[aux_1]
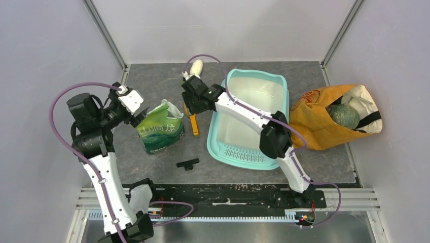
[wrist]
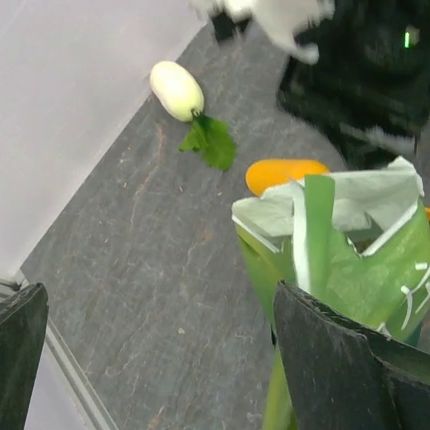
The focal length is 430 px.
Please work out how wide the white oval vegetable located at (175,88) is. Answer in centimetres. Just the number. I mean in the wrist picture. 6
